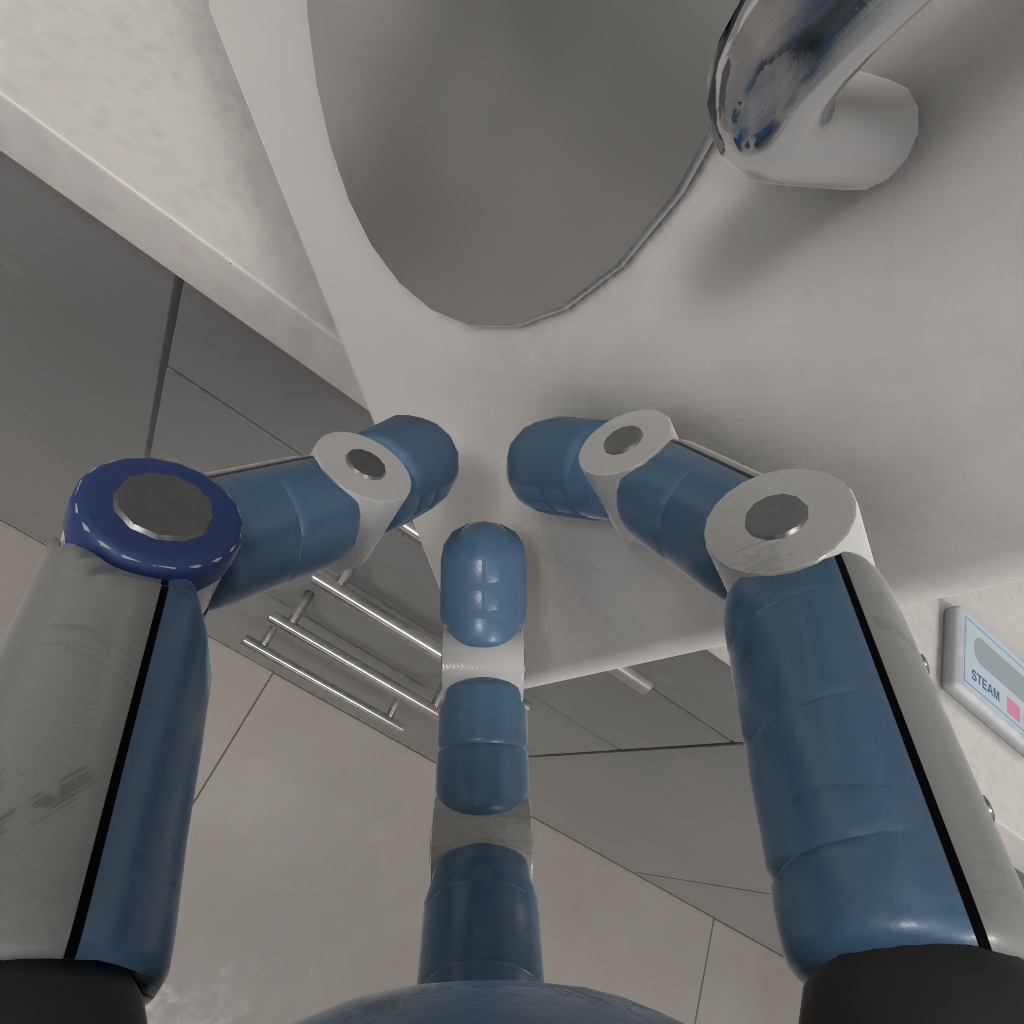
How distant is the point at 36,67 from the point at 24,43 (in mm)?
10

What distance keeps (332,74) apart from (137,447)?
16.93 inches

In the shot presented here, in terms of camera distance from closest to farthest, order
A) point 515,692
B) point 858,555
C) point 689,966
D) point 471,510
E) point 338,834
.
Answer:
point 858,555
point 515,692
point 471,510
point 338,834
point 689,966

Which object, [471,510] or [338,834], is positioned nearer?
[471,510]

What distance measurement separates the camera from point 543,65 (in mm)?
117

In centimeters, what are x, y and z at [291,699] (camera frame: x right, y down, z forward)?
(-35.3, 30.0, 107.9)

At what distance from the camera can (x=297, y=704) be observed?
1082 millimetres

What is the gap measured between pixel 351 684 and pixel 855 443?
2.684 ft

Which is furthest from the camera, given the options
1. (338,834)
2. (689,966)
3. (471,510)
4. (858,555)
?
(689,966)

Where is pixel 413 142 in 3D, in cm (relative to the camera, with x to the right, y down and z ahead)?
(-2.2, -8.3, 15.1)

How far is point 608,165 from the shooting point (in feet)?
0.366

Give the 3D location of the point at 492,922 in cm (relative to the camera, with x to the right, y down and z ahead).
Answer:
(-0.3, 6.2, 10.3)

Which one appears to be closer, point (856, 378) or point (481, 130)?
point (856, 378)

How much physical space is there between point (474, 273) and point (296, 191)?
96mm

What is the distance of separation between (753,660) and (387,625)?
17.85 inches

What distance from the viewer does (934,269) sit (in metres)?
0.081

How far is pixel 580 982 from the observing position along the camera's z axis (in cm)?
116.8

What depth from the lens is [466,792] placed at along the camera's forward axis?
0.121 metres

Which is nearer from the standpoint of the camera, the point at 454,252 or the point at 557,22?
the point at 557,22

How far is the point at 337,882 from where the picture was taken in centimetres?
102.7

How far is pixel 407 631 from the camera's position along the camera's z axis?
1.662 feet

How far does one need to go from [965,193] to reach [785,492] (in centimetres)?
3.9

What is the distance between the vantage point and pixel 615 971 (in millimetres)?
1207
